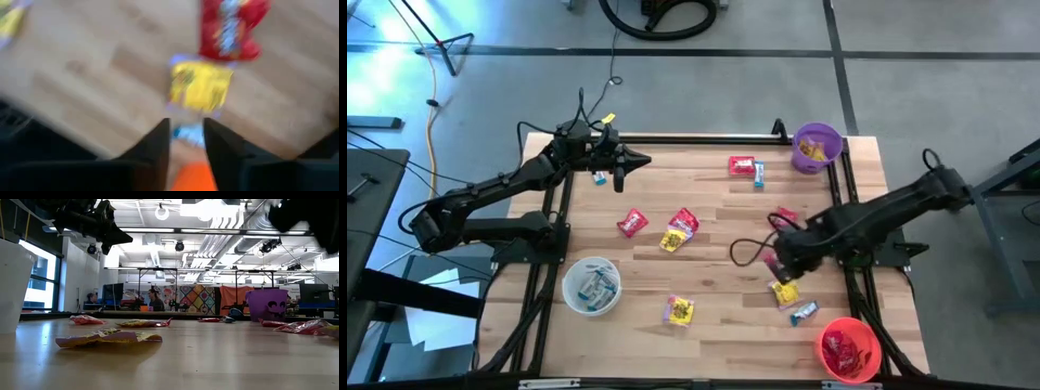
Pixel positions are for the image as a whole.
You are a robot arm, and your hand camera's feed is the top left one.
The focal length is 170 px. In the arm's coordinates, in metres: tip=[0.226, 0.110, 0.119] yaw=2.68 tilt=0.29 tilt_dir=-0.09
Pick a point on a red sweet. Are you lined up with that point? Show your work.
Red sweet: at (230, 26)
Going straight down, the gripper lands at: (207, 67)
Error right in the image ≈ 0.020 m
Error up in the image ≈ 0.050 m
Image right, in the arm's axes = (cos(yaw), sin(yaw)) = (cos(2.68), sin(2.68)) = (-0.895, 0.445)
Image up, in the arm's axes = (-sin(yaw), cos(yaw)) = (-0.445, -0.895)
Move = error right · image right + error up · image up = 0.020 · (-0.895, 0.445) + 0.050 · (-0.445, -0.895) = (-0.040, -0.036) m
Goal = tip + move = (0.226, 0.110) + (-0.040, -0.036) = (0.186, 0.074) m
Distance to move = √((-0.040)² + (-0.036)²) = 0.054 m
Lined up (within 0.02 m)? 0.054 ≥ 0.02, so no
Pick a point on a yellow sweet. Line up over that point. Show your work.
Yellow sweet: at (200, 87)
Going straight down, the gripper lands at: (207, 67)
Error right in the image ≈ -0.007 m
Error up in the image ≈ -0.028 m
Image right, in the arm's axes = (cos(yaw), sin(yaw)) = (cos(2.68), sin(2.68)) = (-0.895, 0.445)
Image up, in the arm's axes = (-sin(yaw), cos(yaw)) = (-0.445, -0.895)
Move = error right · image right + error up · image up = -0.007 · (-0.895, 0.445) + (-0.028) · (-0.445, -0.895) = (0.019, 0.022) m
Goal = tip + move = (0.226, 0.110) + (0.019, 0.022) = (0.245, 0.132) m
Distance to move = √(0.019² + 0.022²) = 0.029 m
Lined up to begin with (within 0.02 m)? 0.029 ≥ 0.02, so no
